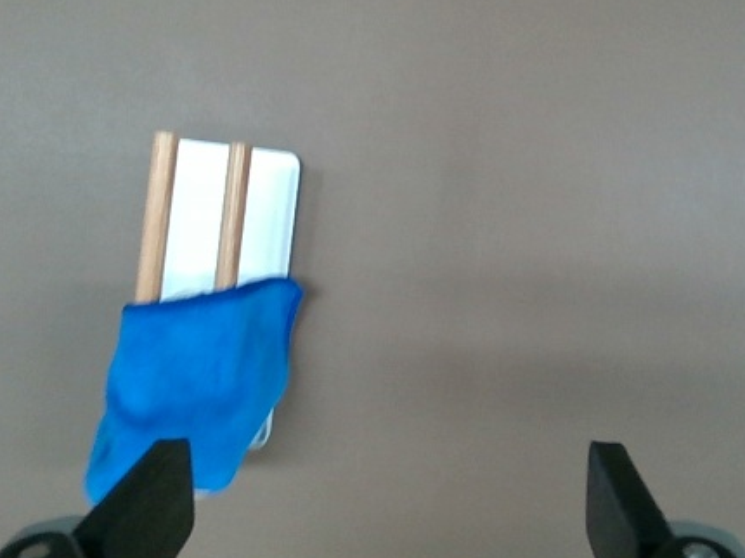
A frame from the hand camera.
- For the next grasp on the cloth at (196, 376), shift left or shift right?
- left
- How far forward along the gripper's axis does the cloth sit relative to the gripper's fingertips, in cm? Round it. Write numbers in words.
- twenty-eight centimetres
